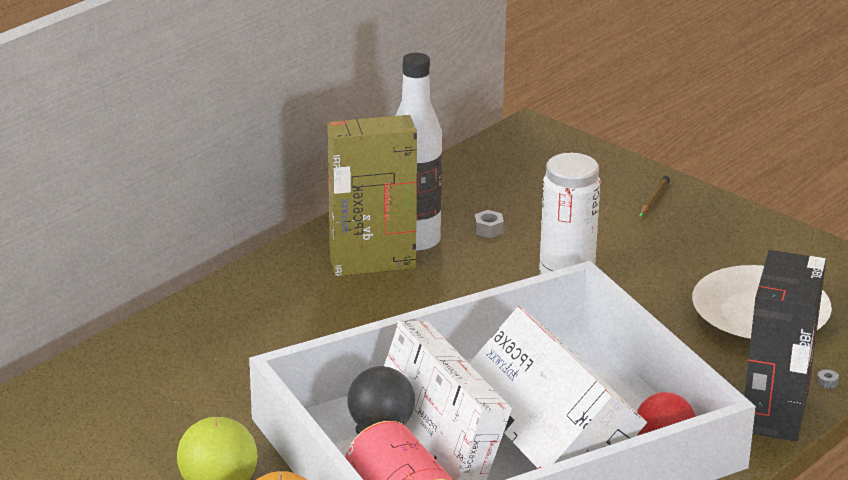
**How far away from the viewer does the box at x=783, y=342 sit, in metres?**
1.99

**the ball at x=380, y=397 further from lens than the nut at x=489, y=224
Write 1 for yes and 0 for no.**
0

**Compute the depth of the surface at x=564, y=140 in camera coordinates. In metres, please.**
2.59

**Of the jar at x=569, y=212 and the surface at x=646, y=99, which lies nearer to the camera?**
jar at x=569, y=212

**Depth to the surface at x=627, y=215, please. In metres, please.**
2.43

**Please give distance of the box at x=783, y=342 from the ball at x=380, y=397. In metres, please.**
0.40

**What's the distance from my viewpoint to the surface at x=46, y=211, in metres?**
2.15

**Is it more than 0.9 metres from the camera to the surface at x=503, y=463? Write 1 for yes and 0 for no.**
1

